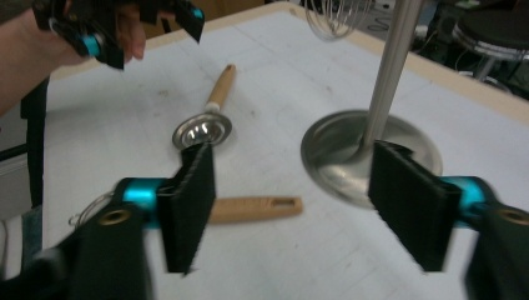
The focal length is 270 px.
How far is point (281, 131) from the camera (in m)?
0.339
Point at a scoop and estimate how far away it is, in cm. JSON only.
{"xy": [205, 128], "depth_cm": 33.8}
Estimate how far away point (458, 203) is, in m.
0.067
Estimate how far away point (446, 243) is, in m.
0.071
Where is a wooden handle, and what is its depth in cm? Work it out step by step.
Location: (245, 209)
Edges: (255, 197), (256, 219)
Apparent size = sqrt((256 - 255)^2 + (219 - 197)^2) = 22 px
Physical size ≈ 2.0 cm
Depth = focal length * physical size / apparent size = 270 * 2.0 / 22 = 24.5 cm
